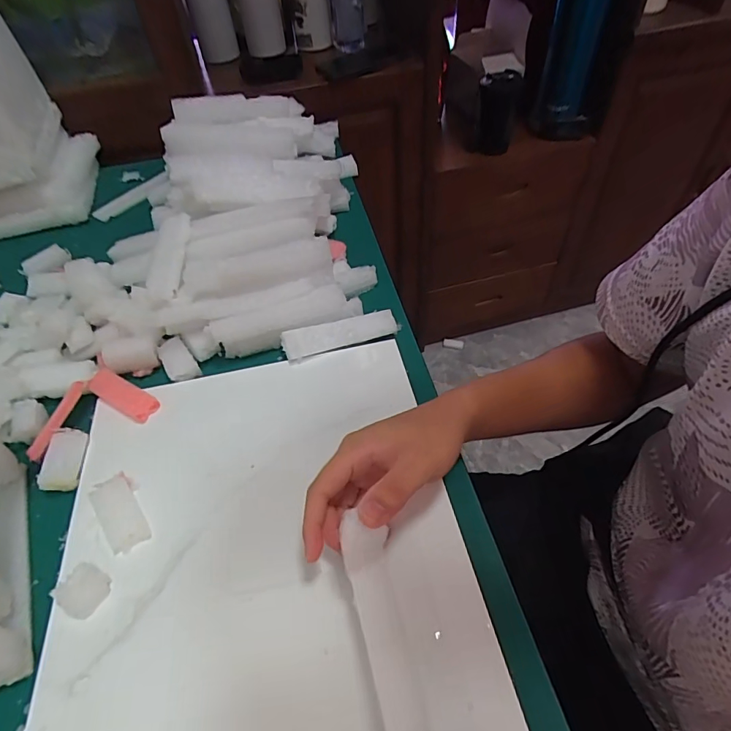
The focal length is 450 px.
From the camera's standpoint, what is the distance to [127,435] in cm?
40.8

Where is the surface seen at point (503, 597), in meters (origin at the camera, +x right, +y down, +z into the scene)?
(0.097, 0.163, 0.317)

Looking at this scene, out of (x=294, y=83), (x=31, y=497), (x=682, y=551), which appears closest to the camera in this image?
(x=682, y=551)

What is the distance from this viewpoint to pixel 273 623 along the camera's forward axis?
0.307 m

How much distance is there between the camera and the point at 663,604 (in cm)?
29.6

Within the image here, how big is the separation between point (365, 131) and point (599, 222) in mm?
659

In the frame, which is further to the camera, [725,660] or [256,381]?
[256,381]

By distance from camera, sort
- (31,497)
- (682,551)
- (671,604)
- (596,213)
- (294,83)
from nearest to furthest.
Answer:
(671,604), (682,551), (31,497), (294,83), (596,213)

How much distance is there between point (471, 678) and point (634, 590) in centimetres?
14.4

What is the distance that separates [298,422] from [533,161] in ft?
2.843

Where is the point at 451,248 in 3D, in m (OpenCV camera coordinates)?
(0.205, -0.278, 1.076)

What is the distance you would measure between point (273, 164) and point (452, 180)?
1.780 ft

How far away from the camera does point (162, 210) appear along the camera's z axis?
567 millimetres

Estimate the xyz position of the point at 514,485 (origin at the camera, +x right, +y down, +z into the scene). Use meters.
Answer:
(0.174, 0.140, 0.528)

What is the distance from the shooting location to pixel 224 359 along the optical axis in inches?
18.20

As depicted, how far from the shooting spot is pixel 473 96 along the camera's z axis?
1.052m

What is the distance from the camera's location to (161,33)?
0.711 metres

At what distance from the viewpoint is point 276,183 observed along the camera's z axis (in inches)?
19.92

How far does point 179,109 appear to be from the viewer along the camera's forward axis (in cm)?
54.4

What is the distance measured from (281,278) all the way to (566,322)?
3.773 feet

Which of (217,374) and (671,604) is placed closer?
(671,604)

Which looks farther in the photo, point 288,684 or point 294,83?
point 294,83

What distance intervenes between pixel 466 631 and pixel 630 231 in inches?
48.51
